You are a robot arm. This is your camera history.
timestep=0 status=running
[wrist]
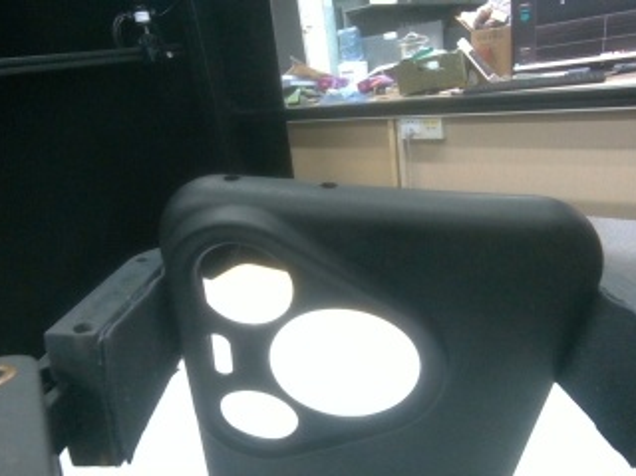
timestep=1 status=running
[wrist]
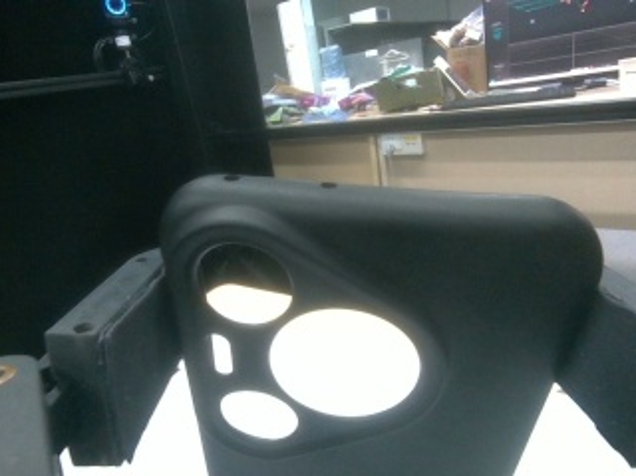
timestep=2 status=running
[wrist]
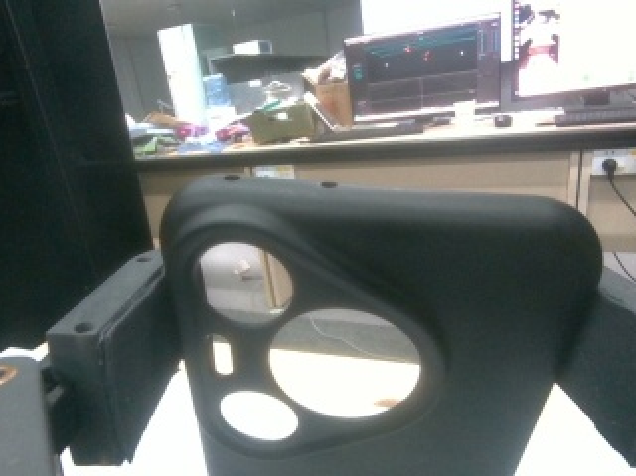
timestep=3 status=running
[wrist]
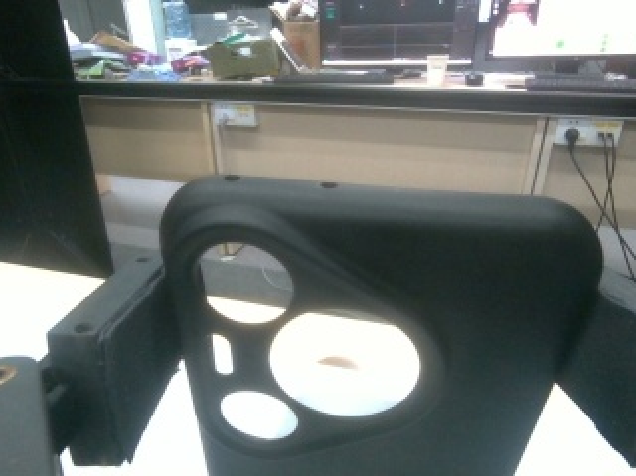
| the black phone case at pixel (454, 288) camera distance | 7.5 cm. |
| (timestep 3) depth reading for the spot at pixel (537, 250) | 7.2 cm. |
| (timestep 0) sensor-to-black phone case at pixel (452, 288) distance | 7.7 cm. |
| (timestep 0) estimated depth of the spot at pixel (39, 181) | 112.5 cm. |
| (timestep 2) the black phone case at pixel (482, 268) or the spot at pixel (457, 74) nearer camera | The black phone case at pixel (482, 268). |
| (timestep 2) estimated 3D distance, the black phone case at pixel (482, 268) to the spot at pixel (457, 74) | 180.6 cm. |
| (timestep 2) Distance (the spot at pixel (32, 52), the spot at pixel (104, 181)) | 41.8 cm. |
